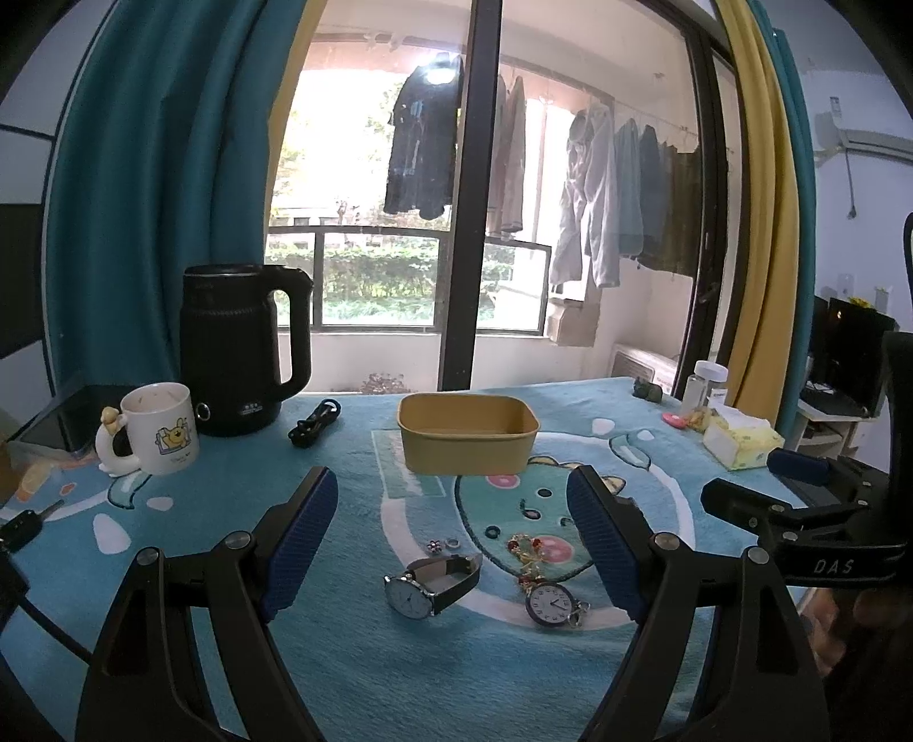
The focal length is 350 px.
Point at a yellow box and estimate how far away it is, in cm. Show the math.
Location: (445, 447)
Opposite edges: (401, 433), (535, 435)
Apparent span = sqrt((535 - 401)^2 + (435 - 433)^2) = 134 px
True span ≈ 14.4 cm
Distance from the camera = focal length * true span / apparent span = 350 * 14.4 / 134 = 37.6 cm
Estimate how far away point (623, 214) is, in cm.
123.5
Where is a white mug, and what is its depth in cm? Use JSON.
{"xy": [157, 413], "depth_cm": 27.2}
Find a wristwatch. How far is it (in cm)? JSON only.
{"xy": [410, 599], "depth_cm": 20.2}
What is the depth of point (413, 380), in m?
2.100
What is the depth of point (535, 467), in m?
0.404
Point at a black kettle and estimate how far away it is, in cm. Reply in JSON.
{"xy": [229, 343], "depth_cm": 36.7}
